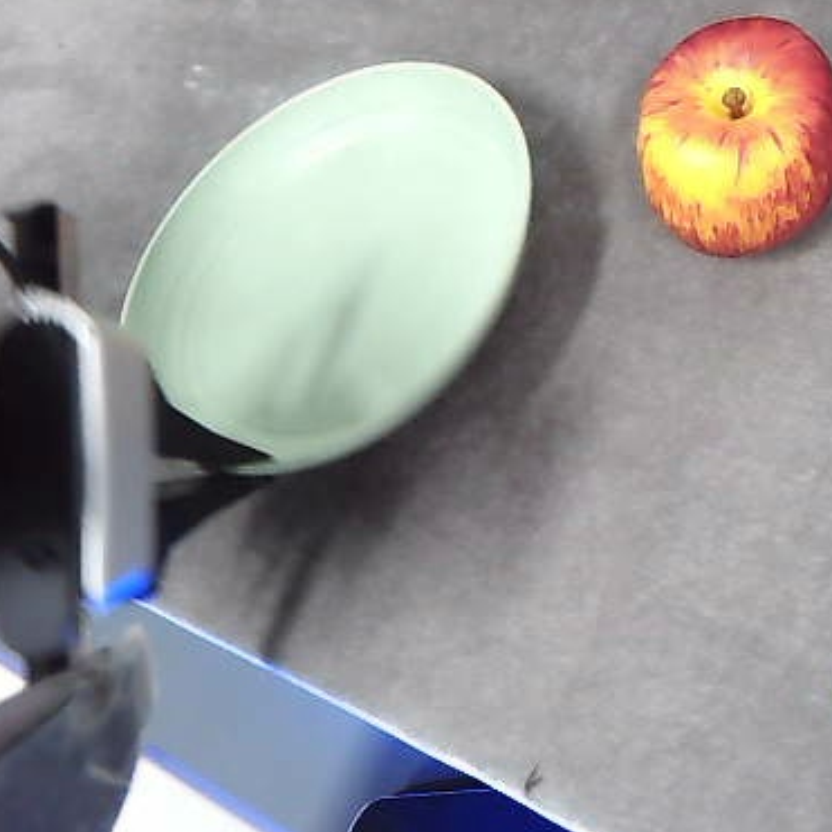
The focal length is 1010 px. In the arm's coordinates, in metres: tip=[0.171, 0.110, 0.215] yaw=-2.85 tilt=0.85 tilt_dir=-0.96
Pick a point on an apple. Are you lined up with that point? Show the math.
Apple: pixel (741, 135)
Going straight down, the gripper lands at: (724, 820)
Offset right in the picture ≈ 0.031 m
Offset up in the picture ≈ 0.198 m
Picture right, in the arm's axes = (cos(yaw), sin(yaw)) = (cos(-2.85), sin(-2.85)) = (-0.958, -0.287)
Picture up, in the arm's axes = (-sin(yaw), cos(yaw)) = (0.287, -0.958)
Move = offset right × picture right + offset up × picture up = 0.031 × (-0.958, -0.287) + 0.198 × (0.287, -0.958) = (0.027, -0.199) m
Target = tip + move = (0.171, 0.110) + (0.027, -0.199) = (0.198, -0.089) m
Length of the move = √(0.027² + (-0.199)²) = 0.201 m
Lined up (within 0.02 m)? 0.201 ≥ 0.02, so no
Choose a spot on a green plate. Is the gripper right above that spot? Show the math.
Green plate: pixel (335, 250)
Going straight down, the gripper lands at: (724, 820)
Offset right in the picture ≈ -0.151 m
Offset up in the picture ≈ 0.245 m
Picture right, in the arm's axes = (cos(yaw), sin(yaw)) = (cos(-2.85), sin(-2.85)) = (-0.958, -0.287)
Picture up, in the arm's axes = (-sin(yaw), cos(yaw)) = (0.287, -0.958)
Move = offset right × picture right + offset up × picture up = -0.151 × (-0.958, -0.287) + 0.245 × (0.287, -0.958) = (0.215, -0.191) m
Target = tip + move = (0.171, 0.110) + (0.215, -0.191) = (0.386, -0.081) m
Length of the move = √(0.215² + (-0.191)²) = 0.288 m
Lined up (within 0.02 m)? 0.288 ≥ 0.02, so no
